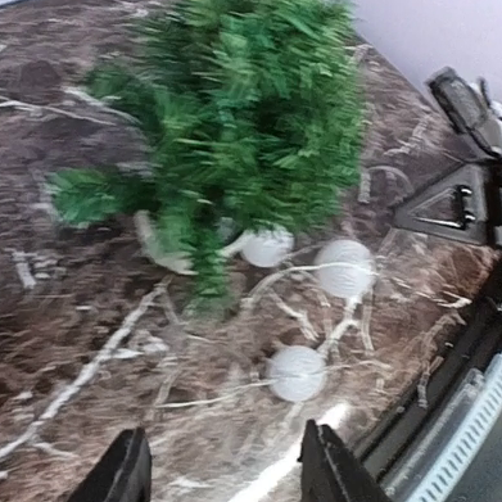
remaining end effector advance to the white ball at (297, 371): 232 mm
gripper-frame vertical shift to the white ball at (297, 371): 204 mm down
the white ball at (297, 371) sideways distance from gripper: 71 mm to the right
